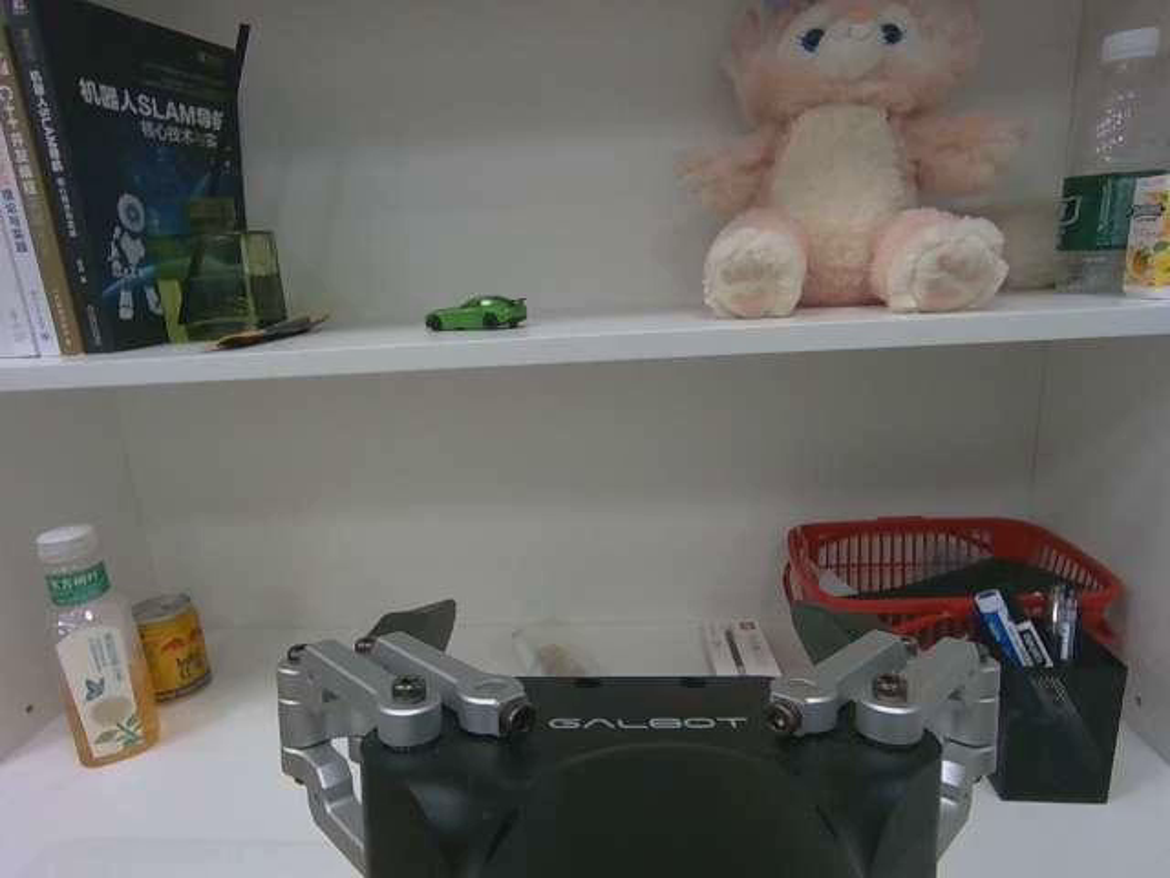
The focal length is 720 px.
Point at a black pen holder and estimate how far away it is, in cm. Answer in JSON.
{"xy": [1057, 712], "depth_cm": 49.4}
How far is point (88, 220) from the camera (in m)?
0.539
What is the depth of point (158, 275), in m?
0.603
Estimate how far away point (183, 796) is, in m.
0.568
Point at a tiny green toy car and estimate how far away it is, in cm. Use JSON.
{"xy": [485, 311], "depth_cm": 54.1}
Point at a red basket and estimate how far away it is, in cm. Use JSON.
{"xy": [880, 556], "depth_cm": 74.0}
